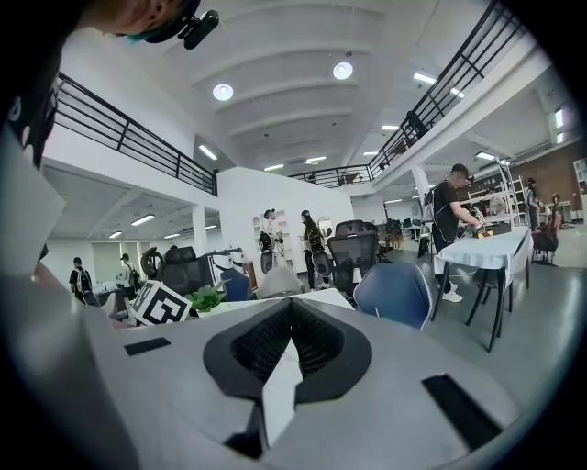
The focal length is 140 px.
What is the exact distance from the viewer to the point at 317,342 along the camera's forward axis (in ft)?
0.232

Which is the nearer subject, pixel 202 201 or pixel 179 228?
pixel 202 201

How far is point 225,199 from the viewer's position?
11.789 ft

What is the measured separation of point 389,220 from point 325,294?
16.126 ft

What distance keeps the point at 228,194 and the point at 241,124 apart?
263.3 cm

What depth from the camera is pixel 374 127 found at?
3.710 meters

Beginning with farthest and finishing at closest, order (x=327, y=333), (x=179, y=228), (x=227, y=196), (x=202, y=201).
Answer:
(x=179, y=228)
(x=227, y=196)
(x=202, y=201)
(x=327, y=333)

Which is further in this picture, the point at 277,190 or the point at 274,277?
the point at 277,190

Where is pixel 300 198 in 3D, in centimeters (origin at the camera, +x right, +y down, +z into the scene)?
(15.5, -87.8, 350.3)

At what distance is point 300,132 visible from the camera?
4579mm

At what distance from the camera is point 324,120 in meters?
4.158

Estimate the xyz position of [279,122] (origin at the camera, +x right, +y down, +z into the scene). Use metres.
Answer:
(-0.525, -3.843, 4.075)

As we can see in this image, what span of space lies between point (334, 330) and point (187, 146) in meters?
4.658

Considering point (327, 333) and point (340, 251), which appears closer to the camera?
point (327, 333)

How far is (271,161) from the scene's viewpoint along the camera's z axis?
18.240ft

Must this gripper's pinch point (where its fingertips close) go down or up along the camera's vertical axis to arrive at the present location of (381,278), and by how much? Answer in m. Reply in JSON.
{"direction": "down", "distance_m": 0.214}

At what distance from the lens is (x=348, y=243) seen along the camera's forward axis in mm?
1308

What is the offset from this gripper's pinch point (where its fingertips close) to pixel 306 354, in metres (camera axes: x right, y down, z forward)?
(0.015, 0.030, -0.030)

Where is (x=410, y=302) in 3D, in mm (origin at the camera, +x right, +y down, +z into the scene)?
(589, 354, 538)

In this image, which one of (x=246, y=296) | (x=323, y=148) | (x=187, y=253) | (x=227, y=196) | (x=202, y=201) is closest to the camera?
(x=187, y=253)

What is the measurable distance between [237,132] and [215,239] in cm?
380.8

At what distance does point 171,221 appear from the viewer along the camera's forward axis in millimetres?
3815

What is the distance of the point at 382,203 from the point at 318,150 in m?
3.396

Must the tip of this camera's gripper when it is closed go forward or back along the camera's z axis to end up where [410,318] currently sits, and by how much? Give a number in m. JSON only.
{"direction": "forward", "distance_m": 0.400}

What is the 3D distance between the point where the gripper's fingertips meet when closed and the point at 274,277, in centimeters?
130.3

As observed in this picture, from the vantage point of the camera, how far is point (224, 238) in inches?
137.32

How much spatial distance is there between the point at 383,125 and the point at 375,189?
2.340m
